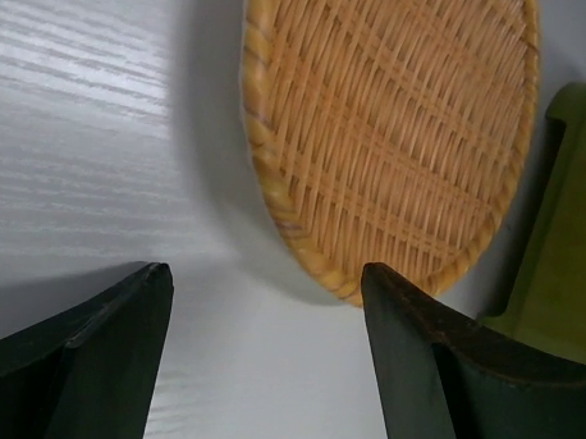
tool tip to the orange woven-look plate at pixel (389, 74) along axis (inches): 3.1
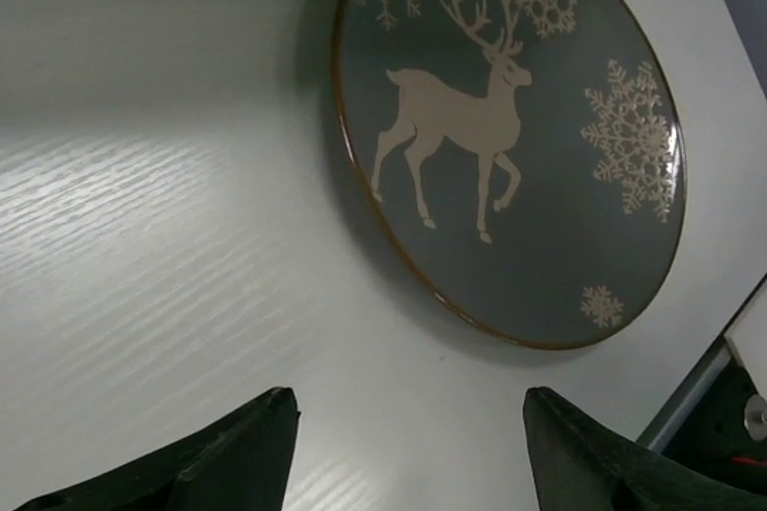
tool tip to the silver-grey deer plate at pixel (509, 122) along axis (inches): 6.8
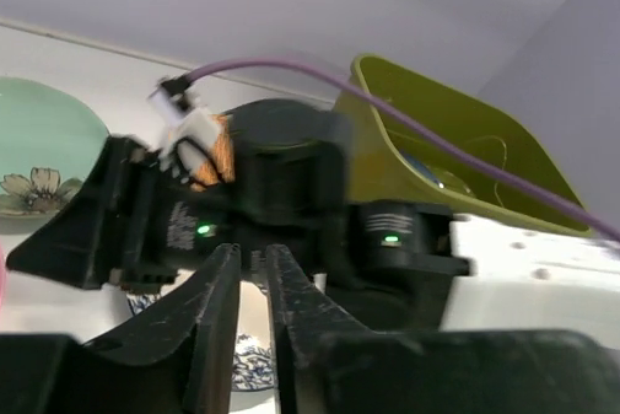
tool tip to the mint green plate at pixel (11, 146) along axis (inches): 10.7
